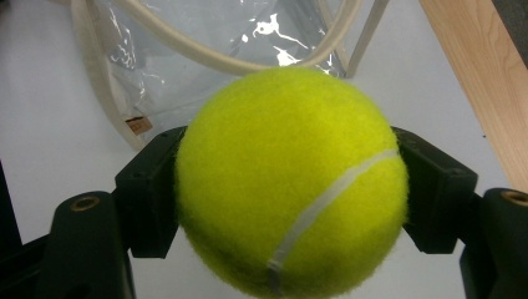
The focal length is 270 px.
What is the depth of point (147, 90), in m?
0.30
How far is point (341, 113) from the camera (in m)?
0.07
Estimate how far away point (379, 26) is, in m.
0.30
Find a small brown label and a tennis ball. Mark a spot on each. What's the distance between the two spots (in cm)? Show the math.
Small brown label: at (140, 125), depth ≈ 24.7 cm
Tennis ball: at (292, 173), depth ≈ 6.4 cm
Gap across the image ≈ 12.3 cm
Depth gap = 24.7 - 6.4 = 18.3 cm
Straight-line distance = √(gap across the image² + depth gap²) = √(12.3² + 18.3²) = 22.0 cm
